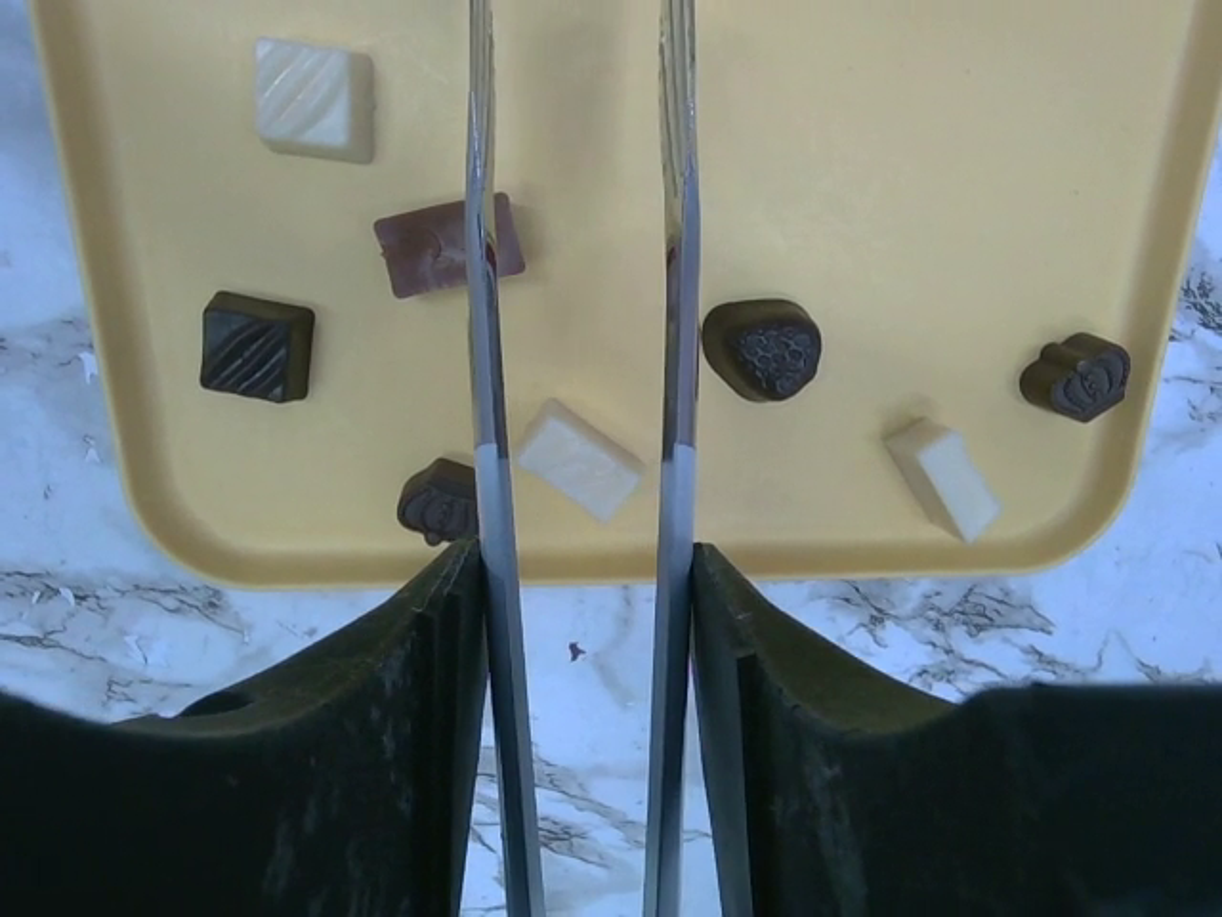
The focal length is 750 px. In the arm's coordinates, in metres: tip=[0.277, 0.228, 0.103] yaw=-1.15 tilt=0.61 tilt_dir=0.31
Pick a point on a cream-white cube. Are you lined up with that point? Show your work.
Cream-white cube: at (312, 90)
Going straight down, the gripper lands at: (578, 466)
Offset right in the image ≈ -0.062 m
Offset up in the image ≈ 0.100 m
Image right, in the arm's axes = (cos(yaw), sin(yaw)) = (cos(-1.15), sin(-1.15)) = (0.408, -0.913)
Image up, in the arm's axes = (-sin(yaw), cos(yaw)) = (0.913, 0.408)
Move = offset right * image right + offset up * image up = -0.062 * (0.408, -0.913) + 0.100 * (0.913, 0.408) = (0.066, 0.097) m
New position = tip + move = (0.277, 0.228) + (0.066, 0.097) = (0.343, 0.325) m
Length of the move = sqrt(0.066^2 + 0.097^2) = 0.117 m
Lined up (within 0.02 m)? 0.117 >= 0.02, so no
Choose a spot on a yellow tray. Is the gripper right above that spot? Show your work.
Yellow tray: at (965, 176)
Going straight down, the gripper lands at: (578, 466)
Offset right in the image ≈ 0.115 m
Offset up in the image ≈ 0.080 m
Image right, in the arm's axes = (cos(yaw), sin(yaw)) = (cos(-1.15), sin(-1.15)) = (0.408, -0.913)
Image up, in the arm's axes = (-sin(yaw), cos(yaw)) = (0.913, 0.408)
Move = offset right * image right + offset up * image up = 0.115 * (0.408, -0.913) + 0.080 * (0.913, 0.408) = (0.120, -0.072) m
New position = tip + move = (0.277, 0.228) + (0.120, -0.072) = (0.397, 0.156) m
Length of the move = sqrt(0.120^2 + (-0.072)^2) = 0.140 m
Lined up (within 0.02 m)? 0.140 >= 0.02, so no
